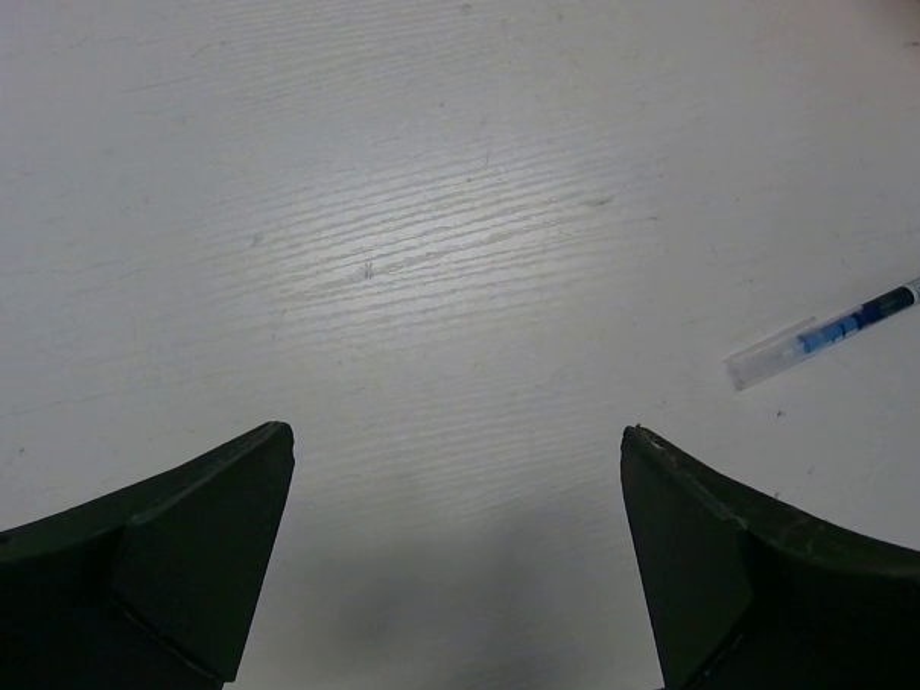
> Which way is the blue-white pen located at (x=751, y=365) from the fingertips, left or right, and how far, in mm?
122 mm to the right
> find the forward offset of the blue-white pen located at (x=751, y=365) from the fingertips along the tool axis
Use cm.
About 8.1 cm
